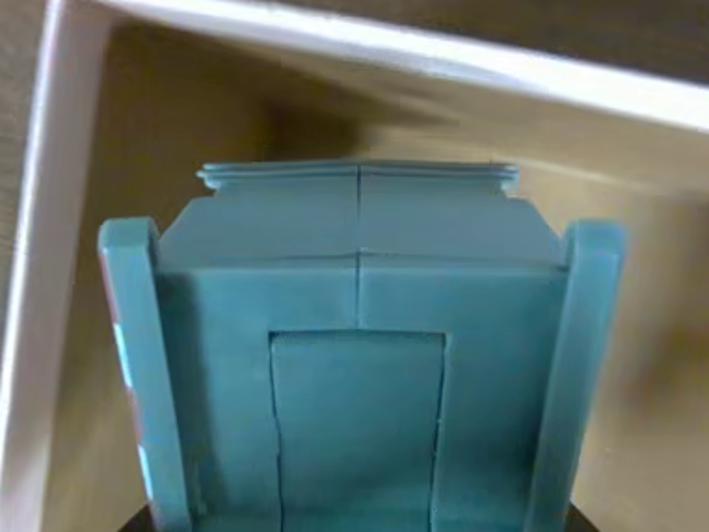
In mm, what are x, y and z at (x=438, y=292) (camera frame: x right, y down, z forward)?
(9, 3, 66)

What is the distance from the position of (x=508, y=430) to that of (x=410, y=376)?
0.045 feet

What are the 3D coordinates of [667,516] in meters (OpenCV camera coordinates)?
(0.093, 0.075, 0.179)

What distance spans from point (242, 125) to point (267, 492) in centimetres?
12.1

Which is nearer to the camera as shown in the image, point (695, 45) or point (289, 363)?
point (289, 363)

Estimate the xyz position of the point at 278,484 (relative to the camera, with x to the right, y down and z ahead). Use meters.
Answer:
(-0.010, 0.028, 0.075)

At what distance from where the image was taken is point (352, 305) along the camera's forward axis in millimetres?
67

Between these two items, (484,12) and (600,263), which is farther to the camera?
(484,12)

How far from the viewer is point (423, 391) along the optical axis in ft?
0.233

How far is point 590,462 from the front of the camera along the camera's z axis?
0.594 feet

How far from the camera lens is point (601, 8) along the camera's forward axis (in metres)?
0.168

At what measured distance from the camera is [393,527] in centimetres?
7.6

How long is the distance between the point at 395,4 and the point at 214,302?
0.454 feet

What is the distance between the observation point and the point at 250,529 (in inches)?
2.97

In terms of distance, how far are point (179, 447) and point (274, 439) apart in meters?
0.011

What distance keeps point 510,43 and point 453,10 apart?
0.019 m

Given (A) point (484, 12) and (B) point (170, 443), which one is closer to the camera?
(B) point (170, 443)

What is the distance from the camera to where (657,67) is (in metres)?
0.167

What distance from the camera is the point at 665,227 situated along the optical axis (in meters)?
0.171

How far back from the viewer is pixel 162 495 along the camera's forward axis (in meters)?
0.072

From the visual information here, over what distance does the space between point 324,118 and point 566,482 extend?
0.444 ft
